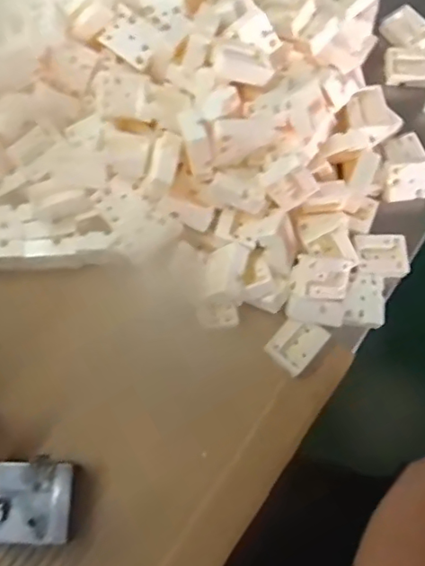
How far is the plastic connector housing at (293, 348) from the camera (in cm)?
37.3
